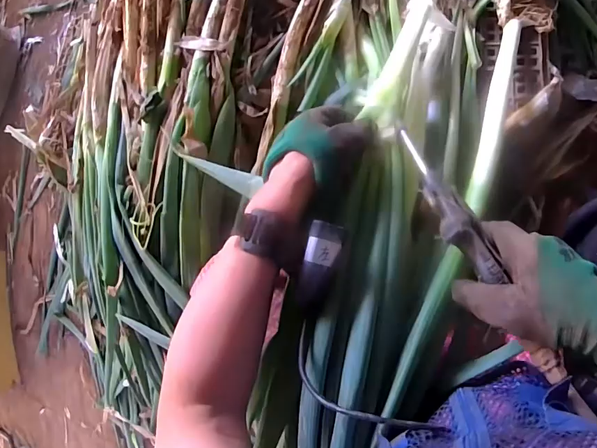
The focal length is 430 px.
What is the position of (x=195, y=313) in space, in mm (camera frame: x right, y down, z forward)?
(-83, 66, 323)

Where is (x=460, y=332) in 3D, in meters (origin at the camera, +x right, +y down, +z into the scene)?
(0.189, 0.130, 0.469)

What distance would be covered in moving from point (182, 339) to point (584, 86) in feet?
2.71

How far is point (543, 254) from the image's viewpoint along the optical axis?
281 mm

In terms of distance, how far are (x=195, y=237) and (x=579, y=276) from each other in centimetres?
49.9

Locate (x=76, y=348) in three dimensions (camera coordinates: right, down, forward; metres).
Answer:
(-0.787, 0.374, 1.276)

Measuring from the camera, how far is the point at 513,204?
0.70 meters

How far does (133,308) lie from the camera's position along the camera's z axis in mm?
659

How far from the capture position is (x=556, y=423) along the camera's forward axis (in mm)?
224

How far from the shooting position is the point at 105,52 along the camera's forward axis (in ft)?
2.34

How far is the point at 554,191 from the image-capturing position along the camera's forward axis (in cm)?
70.9

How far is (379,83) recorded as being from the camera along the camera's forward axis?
0.49 m

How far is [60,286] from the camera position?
130.2 centimetres

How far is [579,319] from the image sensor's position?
248mm
